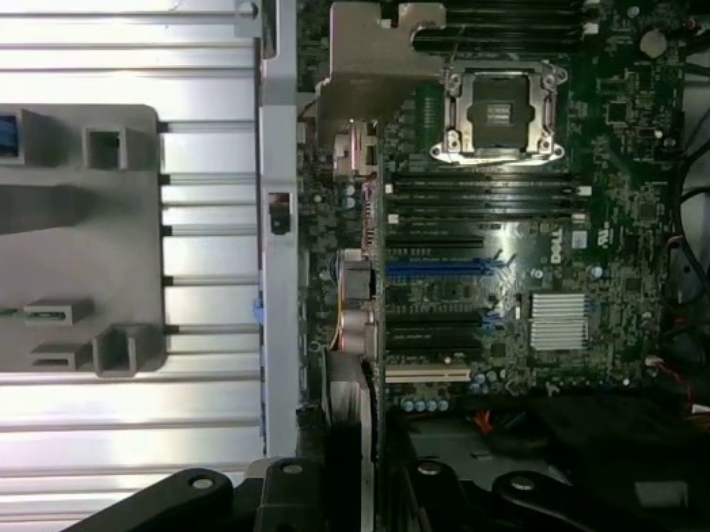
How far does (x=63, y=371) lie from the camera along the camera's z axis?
1.293 feet

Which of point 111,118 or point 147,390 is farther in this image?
point 147,390

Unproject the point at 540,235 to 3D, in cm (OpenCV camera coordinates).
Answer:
(14.3, -2.3, 41.9)

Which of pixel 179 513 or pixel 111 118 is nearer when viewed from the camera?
pixel 179 513

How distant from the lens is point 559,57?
401 millimetres

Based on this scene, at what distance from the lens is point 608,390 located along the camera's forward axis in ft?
1.43

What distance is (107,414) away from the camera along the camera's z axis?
427 mm

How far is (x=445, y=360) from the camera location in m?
0.42

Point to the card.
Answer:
(357, 341)

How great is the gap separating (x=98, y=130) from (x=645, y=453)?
41.2cm

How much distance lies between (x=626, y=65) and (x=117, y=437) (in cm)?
49.5

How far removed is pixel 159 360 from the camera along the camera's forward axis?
0.42 meters

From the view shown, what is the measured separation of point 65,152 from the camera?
392 mm

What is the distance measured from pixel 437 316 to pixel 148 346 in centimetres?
22.6

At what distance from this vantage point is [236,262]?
1.383ft

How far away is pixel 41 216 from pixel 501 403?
0.36 metres

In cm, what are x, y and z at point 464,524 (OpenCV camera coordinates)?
(1.8, 4.2, 8.7)

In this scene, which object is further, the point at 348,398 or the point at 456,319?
the point at 456,319
